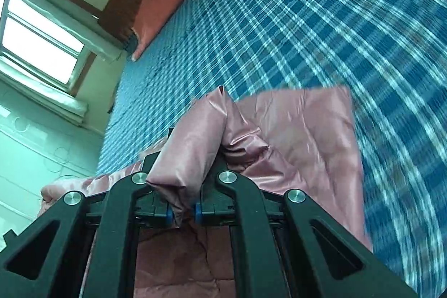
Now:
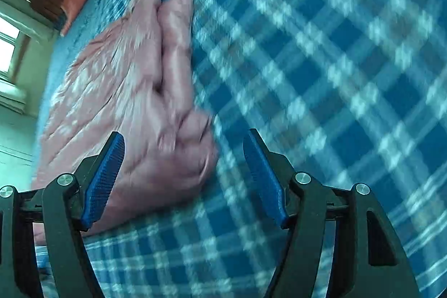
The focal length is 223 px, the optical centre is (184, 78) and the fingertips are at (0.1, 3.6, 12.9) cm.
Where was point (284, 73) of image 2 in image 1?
[436, 206]
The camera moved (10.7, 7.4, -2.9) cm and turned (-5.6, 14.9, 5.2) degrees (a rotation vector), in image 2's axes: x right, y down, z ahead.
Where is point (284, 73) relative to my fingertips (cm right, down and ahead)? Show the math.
Same point in image 1: (436, 206)
Lens distortion: too large to triangulate
Depth by eye: about 13.6 cm
Right of the camera: about 6.6 cm
Down from the camera: about -0.3 cm
From the fingertips = (right, down, depth) - fingertips = (6.6, -0.3, 13.6) - (0.1, 3.6, 12.9) = (6.5, -3.9, 0.7) cm
Would the fingertips close on that exact spot? no
